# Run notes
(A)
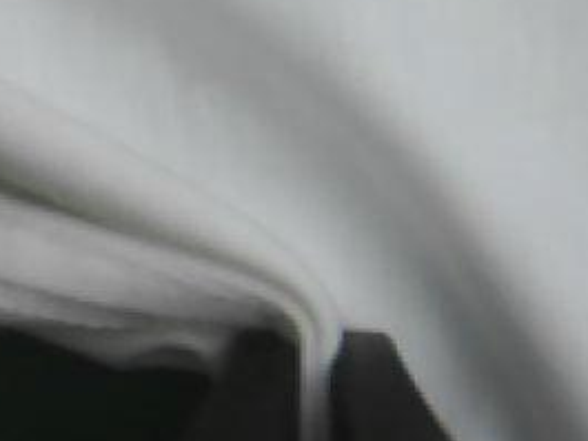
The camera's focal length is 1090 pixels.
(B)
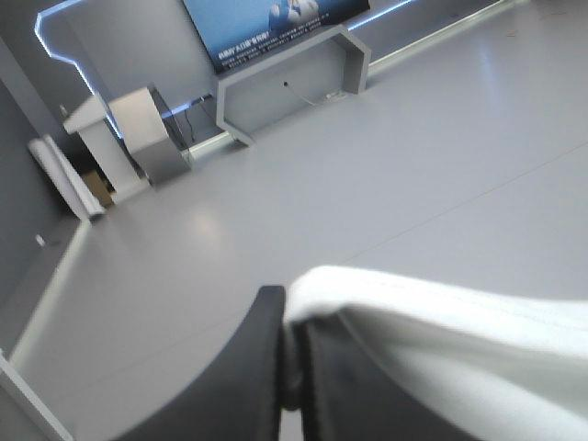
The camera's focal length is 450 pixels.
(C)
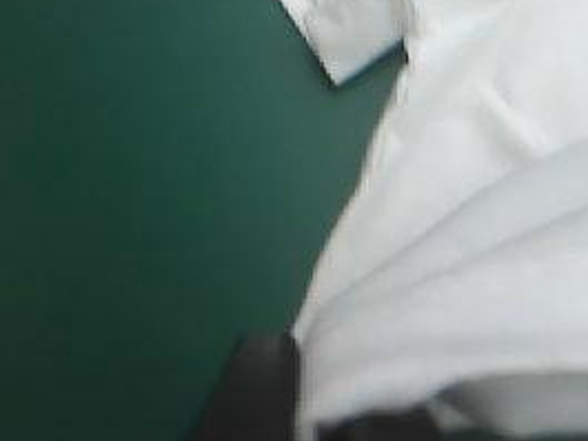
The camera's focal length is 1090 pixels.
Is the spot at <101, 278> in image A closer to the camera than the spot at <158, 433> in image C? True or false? true
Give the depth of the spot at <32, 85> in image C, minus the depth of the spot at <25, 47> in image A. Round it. 26 cm
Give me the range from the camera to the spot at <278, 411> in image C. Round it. 10 cm
